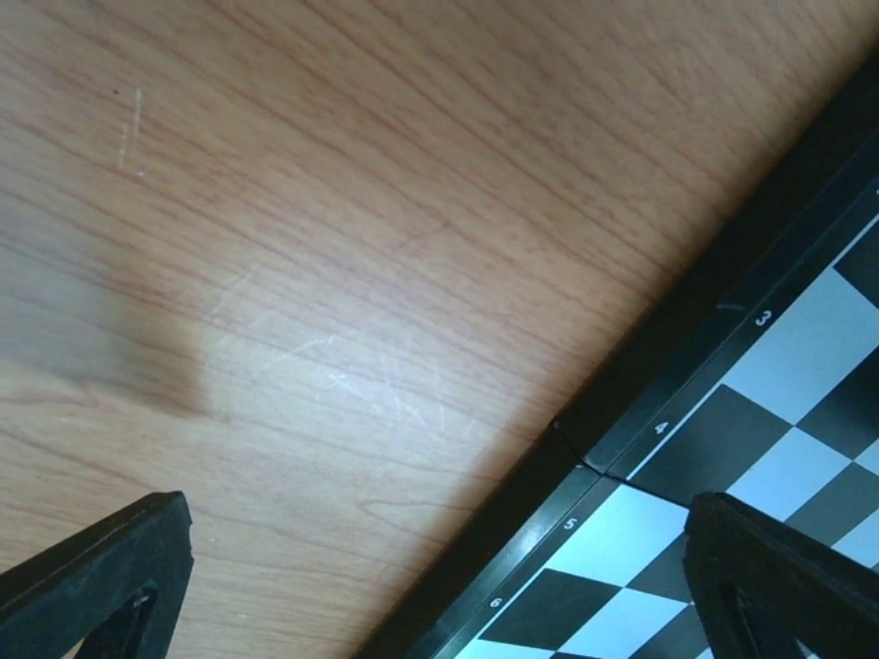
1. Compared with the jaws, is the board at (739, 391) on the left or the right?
Confirmed: right.
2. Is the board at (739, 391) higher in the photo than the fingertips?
Yes.
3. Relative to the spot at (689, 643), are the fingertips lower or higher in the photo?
In the photo, the fingertips appear higher than the spot at (689, 643).
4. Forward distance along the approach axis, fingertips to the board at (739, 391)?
Something like 3.3 cm.
